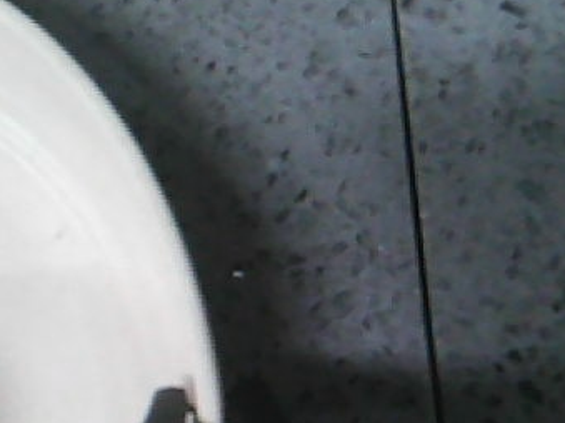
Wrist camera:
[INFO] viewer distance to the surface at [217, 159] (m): 0.151
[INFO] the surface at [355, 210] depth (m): 0.142
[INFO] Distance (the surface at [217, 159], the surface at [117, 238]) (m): 0.024
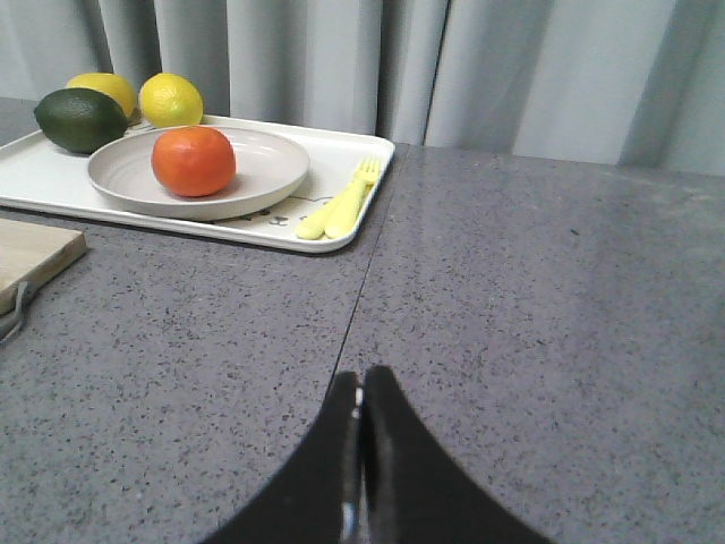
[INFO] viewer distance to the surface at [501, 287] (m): 0.416
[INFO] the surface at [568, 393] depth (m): 0.322
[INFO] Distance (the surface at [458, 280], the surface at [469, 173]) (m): 0.221
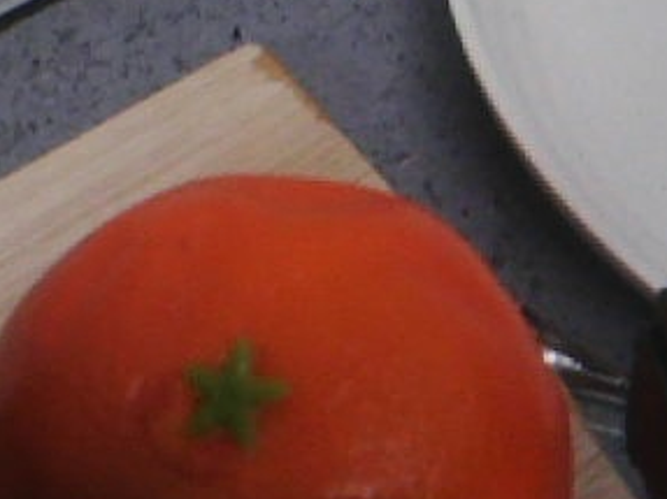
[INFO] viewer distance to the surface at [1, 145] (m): 0.202
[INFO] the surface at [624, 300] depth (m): 0.197
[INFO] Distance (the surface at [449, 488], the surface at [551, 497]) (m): 0.015
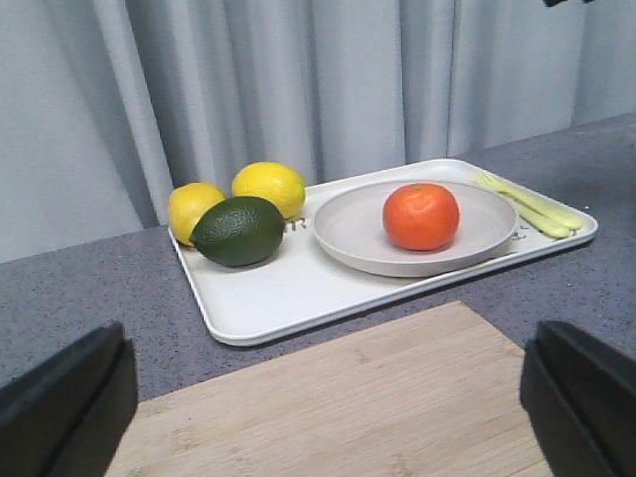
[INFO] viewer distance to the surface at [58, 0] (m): 0.539
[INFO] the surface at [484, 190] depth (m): 0.603
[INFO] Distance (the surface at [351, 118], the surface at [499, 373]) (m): 0.439
